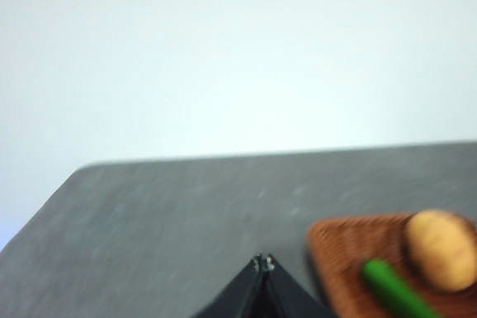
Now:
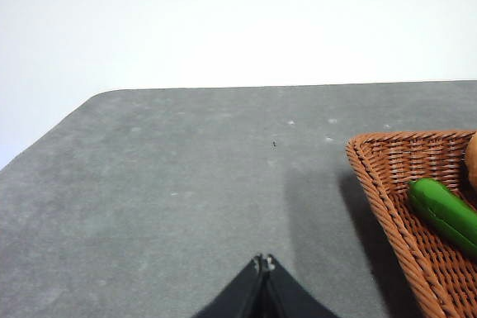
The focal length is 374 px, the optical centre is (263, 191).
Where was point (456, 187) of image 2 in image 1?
[398, 260]
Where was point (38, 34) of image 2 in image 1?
[25, 117]
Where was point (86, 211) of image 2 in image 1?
[80, 298]
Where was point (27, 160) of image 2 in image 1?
[20, 245]
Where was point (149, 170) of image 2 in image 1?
[135, 251]
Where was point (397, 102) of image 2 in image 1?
[352, 171]
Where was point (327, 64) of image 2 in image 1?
[290, 135]
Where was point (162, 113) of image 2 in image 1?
[144, 188]
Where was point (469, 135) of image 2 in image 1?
[405, 218]
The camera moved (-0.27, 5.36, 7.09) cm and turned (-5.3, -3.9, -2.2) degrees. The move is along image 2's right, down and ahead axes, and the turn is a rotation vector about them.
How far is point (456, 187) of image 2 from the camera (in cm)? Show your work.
Same point in image 1: (398, 260)
Lens distortion: small
Corrected for the turn = (398, 260) rotated by (5.3, 3.9, 2.2) degrees = (423, 232)
Parallax in y = 232 - 187 = 45 px
Pixels from centre = 232 - 191 = 41 px
Depth = (focal length * move down - pixels from centre * move ahead) / parallax = (374 * 5.36 - 41 * 7.09) / 45 = (2004.64 - 290.69) / 45 = 1713.95 / 45 = 38.1 cm
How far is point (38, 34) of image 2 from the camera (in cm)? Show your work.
Same point in image 1: (25, 117)
Lens distortion: small
Corrected for the turn = (25, 117) rotated by (5.3, 3.9, 2.2) degrees = (58, 75)
Parallax in y = 75 - 34 = 41 px
Pixels from centre = 75 - 191 = -116 px
Depth = (focal length * move down - pixels from centre * move ahead) / parallax = (374 * 5.36 - (-116) * 7.09) / 41 = (2004.64 - (-822.44)) / 41 = 2827.08 / 41 = 69.0 cm
